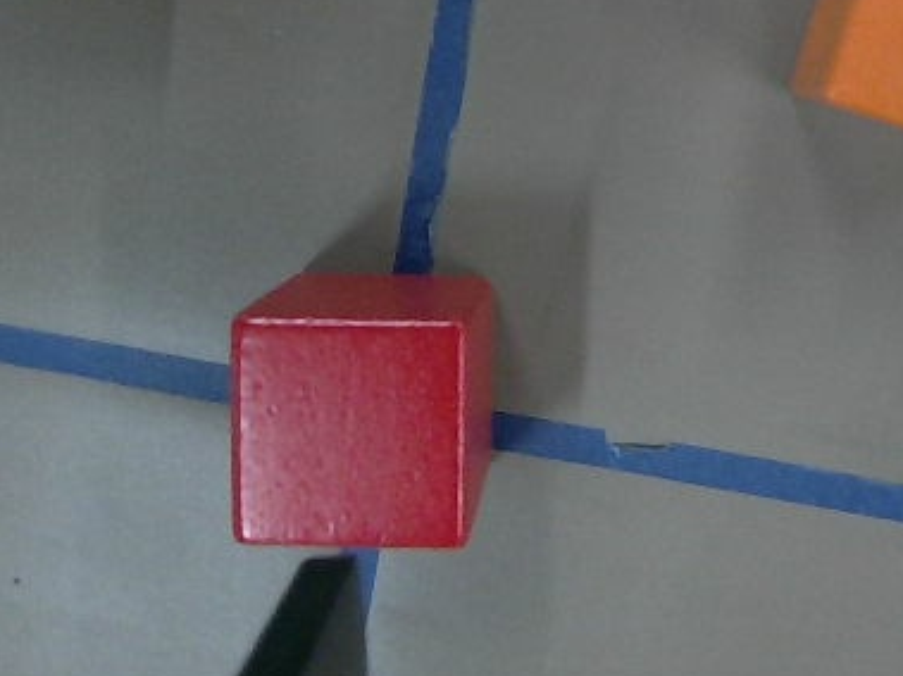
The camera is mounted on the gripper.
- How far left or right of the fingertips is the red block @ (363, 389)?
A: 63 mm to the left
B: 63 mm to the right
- A
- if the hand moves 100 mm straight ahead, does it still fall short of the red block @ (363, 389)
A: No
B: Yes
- A
